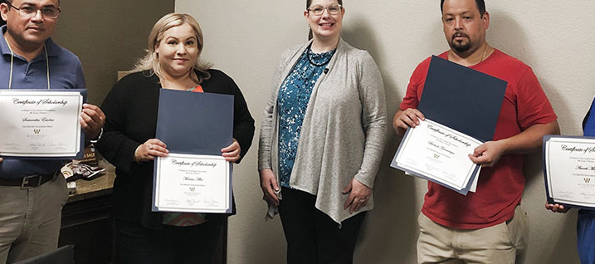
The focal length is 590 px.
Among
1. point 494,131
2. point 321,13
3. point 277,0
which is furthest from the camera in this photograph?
point 277,0

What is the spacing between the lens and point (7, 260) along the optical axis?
6.84 ft

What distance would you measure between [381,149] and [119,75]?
153 cm

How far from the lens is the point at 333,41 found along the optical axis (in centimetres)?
236

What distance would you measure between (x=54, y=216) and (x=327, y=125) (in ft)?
3.41

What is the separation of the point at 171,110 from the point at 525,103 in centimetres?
122

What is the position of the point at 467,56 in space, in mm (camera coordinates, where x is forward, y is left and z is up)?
(2086, -613, 274)

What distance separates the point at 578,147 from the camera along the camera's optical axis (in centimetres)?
174

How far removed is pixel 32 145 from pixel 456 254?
1485mm

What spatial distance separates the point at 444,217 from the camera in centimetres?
209

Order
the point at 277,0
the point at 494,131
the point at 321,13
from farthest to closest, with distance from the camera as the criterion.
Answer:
1. the point at 277,0
2. the point at 321,13
3. the point at 494,131

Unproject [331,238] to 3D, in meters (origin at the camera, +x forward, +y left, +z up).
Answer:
(2.40, -0.14, -0.43)

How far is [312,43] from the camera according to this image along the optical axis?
7.94 ft

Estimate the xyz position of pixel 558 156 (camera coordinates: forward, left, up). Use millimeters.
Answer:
(1771, -802, -76)

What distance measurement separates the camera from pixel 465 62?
2.09 m

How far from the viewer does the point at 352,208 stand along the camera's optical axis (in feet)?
7.68

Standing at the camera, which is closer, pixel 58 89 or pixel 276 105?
pixel 58 89

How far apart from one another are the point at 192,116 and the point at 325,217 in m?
0.69

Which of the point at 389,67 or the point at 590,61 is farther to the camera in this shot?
the point at 389,67

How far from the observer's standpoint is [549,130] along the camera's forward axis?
1.98 meters

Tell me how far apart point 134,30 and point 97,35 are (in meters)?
0.24

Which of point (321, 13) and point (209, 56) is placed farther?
point (209, 56)

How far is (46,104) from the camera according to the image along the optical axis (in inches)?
76.6
